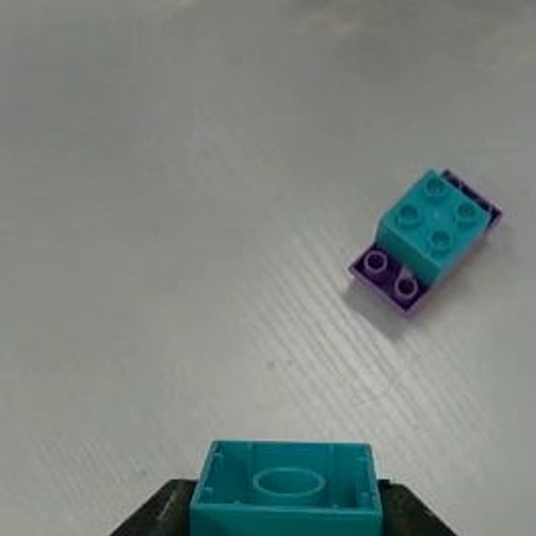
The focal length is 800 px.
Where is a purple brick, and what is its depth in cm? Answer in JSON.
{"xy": [379, 270], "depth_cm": 32.0}
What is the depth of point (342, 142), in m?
0.360
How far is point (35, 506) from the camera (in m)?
0.315
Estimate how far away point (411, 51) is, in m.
0.374
